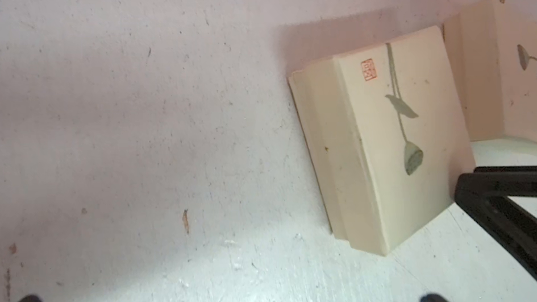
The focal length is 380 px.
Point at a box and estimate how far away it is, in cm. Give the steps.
Position in the image: (377, 100)
Endpoints: (362, 49), (414, 231)
Apparent size = √((414 − 362)² + (231 − 49)²) = 189 px
Physical size ≈ 8.4 cm
Distance from the camera = focal length × physical size / apparent size = 380 × 8.4 / 189 = 16.9 cm
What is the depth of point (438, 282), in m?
0.238
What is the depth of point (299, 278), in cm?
19.0
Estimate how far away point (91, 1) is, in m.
0.161
